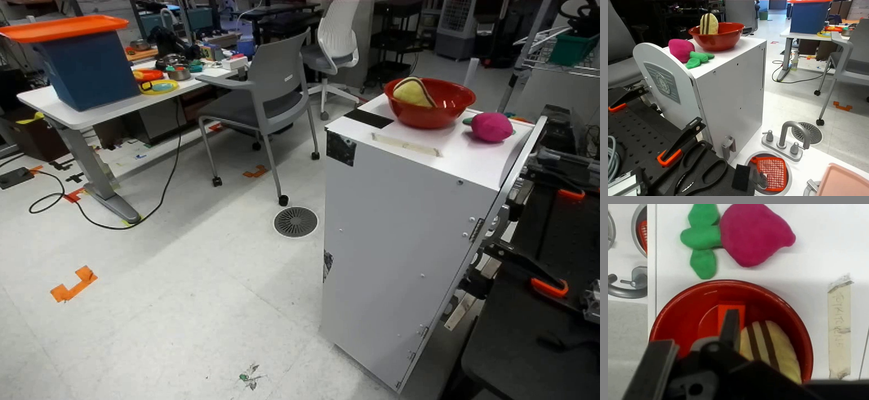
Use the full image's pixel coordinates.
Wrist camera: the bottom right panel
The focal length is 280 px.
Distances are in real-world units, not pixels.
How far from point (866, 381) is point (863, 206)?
8.81 inches

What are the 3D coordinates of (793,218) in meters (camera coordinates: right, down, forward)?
(0.056, -0.085, 0.278)

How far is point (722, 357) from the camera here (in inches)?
4.31

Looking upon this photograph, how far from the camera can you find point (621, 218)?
692 mm

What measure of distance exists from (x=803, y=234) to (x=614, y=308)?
1.181 meters

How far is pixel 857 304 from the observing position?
0.294 m

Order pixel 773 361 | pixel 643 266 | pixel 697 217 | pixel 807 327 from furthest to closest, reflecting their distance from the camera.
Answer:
pixel 643 266, pixel 807 327, pixel 697 217, pixel 773 361

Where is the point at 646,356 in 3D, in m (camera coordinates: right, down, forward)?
(-0.034, 0.020, 0.112)

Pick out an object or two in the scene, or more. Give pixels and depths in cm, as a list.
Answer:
- red bowl (684, 315): 29.5 cm
- white box (848, 227): 27.3 cm

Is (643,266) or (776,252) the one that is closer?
(776,252)

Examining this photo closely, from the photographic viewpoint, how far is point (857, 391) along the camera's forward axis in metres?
0.090

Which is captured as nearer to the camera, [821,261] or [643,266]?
[821,261]

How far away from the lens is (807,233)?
0.921ft

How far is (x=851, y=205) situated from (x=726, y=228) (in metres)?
0.126

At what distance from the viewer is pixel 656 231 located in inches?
11.86

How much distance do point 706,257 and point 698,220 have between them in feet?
0.121

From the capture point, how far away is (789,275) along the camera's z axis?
0.972 feet

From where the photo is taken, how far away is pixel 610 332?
1.329 m
